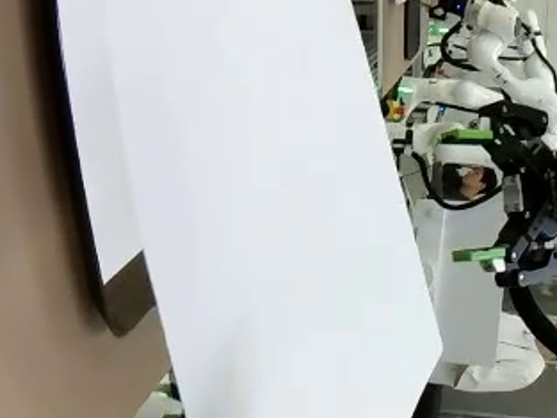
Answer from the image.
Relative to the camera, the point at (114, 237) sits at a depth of 623 millimeters.
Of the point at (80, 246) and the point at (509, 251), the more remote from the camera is the point at (80, 246).
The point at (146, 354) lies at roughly 705 millimeters from the camera.
